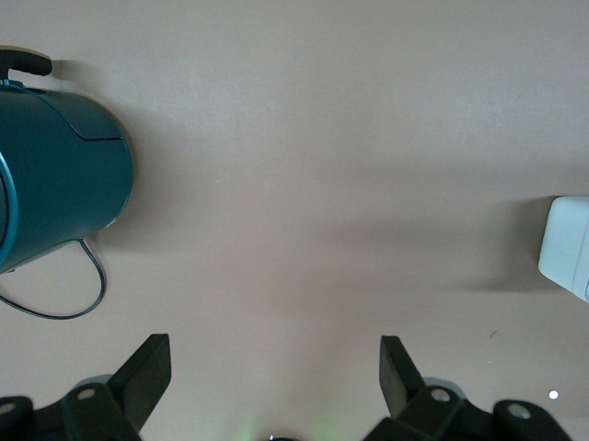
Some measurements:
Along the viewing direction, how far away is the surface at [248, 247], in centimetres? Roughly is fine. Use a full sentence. The range from the camera to the surface at [248, 247] is 62 cm.
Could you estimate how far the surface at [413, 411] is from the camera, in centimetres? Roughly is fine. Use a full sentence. The range from the camera to the surface at [413, 411] is 10 cm.
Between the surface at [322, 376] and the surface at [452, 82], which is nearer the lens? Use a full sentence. Checking the surface at [452, 82] against the surface at [322, 376], the one with less depth is the surface at [452, 82].
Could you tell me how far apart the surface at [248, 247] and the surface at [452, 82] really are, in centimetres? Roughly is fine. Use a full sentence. Between the surface at [248, 247] and the surface at [452, 82], the distance is 42 cm.
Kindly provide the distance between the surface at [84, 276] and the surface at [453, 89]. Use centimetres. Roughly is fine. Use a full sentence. As the crow flies, the surface at [84, 276] to the surface at [453, 89] is 70 cm.
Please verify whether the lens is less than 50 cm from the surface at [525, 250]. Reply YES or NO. NO
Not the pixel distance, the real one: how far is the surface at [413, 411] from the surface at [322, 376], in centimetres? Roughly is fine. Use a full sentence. The distance from the surface at [413, 411] to the surface at [322, 376] is 63 cm.
